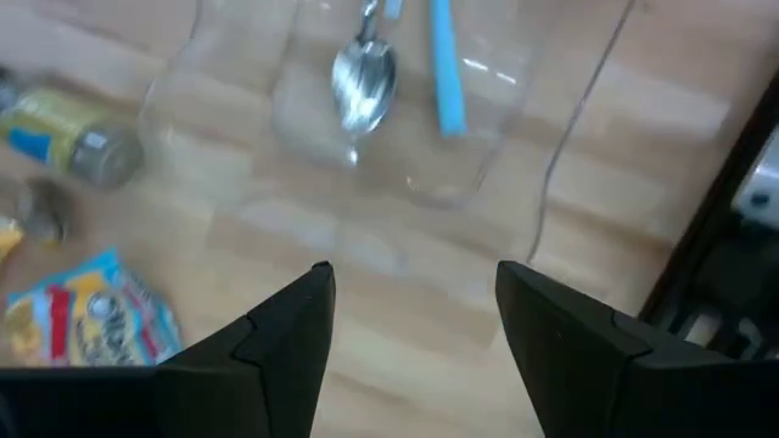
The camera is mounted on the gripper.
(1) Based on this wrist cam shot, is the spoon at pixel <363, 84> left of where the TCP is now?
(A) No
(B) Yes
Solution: B
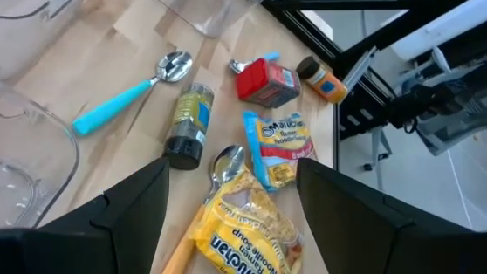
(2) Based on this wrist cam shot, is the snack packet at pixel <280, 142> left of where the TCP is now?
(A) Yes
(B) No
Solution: B
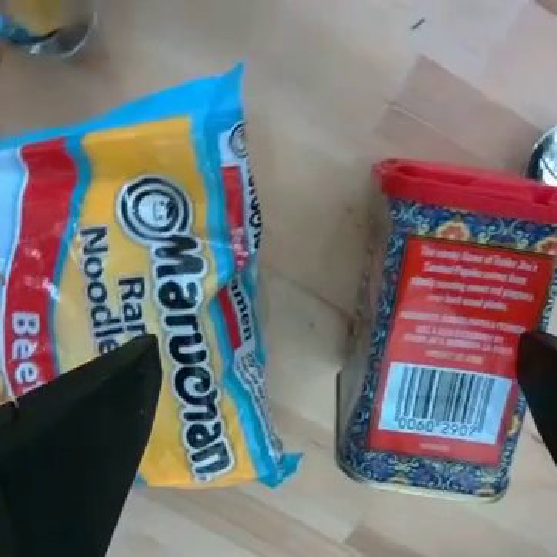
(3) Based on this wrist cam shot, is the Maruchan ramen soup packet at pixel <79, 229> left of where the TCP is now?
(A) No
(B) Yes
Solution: B
